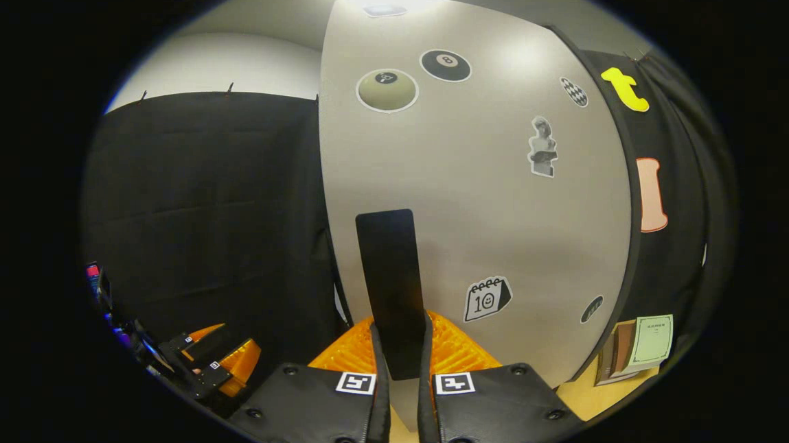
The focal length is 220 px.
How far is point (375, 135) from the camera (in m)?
0.137
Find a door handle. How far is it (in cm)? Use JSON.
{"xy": [389, 281], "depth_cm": 10.4}
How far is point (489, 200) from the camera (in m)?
0.143
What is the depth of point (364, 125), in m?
0.137
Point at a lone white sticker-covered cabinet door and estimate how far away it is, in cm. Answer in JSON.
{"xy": [473, 196], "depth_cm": 14.3}
